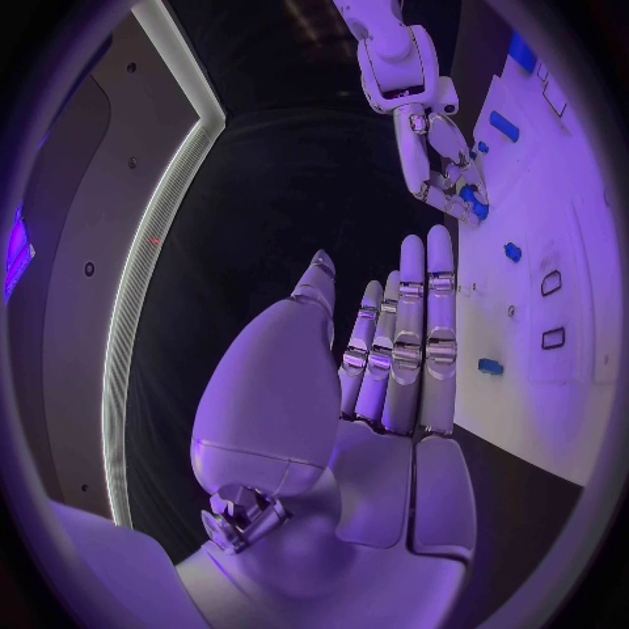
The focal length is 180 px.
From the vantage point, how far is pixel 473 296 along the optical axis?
198 millimetres

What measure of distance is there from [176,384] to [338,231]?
0.943 m

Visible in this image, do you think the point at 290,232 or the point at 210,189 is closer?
the point at 290,232

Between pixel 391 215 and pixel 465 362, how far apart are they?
0.564m

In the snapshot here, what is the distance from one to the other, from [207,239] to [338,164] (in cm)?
70.8

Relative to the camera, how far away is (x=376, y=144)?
2.218 ft

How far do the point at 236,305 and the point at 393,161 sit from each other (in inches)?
33.73

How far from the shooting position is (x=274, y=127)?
0.826 metres

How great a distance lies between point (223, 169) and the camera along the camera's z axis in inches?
34.05

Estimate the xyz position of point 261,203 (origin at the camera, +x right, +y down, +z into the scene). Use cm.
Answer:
(-26.1, -41.3, 74.3)

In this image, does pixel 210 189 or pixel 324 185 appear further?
pixel 210 189

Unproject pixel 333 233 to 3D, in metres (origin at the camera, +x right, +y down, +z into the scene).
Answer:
(0.060, -0.247, 0.652)

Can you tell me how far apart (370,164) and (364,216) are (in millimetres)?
241

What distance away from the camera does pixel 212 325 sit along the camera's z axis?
696mm

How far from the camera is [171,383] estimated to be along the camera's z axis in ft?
2.290

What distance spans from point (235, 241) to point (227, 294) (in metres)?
0.201

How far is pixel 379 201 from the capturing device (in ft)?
2.082

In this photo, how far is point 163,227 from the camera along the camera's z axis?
0.895 meters

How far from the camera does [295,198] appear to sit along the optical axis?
709 mm

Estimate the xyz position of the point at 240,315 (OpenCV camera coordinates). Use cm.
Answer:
(-30.9, 0.1, 67.6)
